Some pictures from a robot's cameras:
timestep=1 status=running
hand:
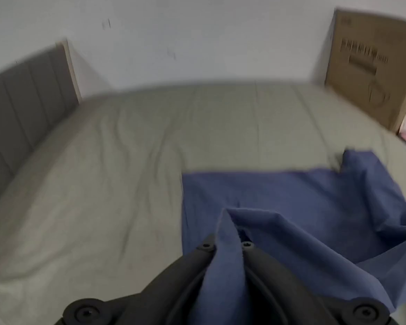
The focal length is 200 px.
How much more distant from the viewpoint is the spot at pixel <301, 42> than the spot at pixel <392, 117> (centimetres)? 33.3
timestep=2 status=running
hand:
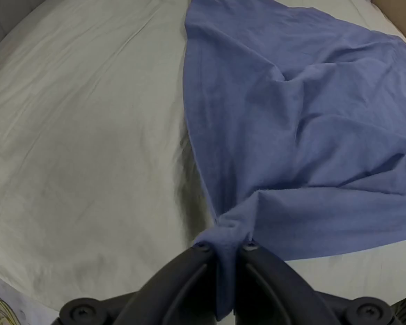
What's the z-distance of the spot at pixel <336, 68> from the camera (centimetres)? 20.8
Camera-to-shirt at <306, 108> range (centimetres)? 18.5
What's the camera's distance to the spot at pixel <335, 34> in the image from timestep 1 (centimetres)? 80.1
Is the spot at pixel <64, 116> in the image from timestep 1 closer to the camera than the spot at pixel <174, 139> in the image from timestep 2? no
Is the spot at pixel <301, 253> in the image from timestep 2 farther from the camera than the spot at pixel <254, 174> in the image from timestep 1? no
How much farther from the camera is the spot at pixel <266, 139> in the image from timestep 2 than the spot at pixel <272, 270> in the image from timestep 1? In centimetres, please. 9.6
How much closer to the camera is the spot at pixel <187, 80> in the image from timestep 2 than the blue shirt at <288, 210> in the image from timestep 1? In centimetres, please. 16.1
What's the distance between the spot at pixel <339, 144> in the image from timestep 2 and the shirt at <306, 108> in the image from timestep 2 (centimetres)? 5.3
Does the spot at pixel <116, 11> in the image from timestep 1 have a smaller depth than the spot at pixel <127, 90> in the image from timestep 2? no
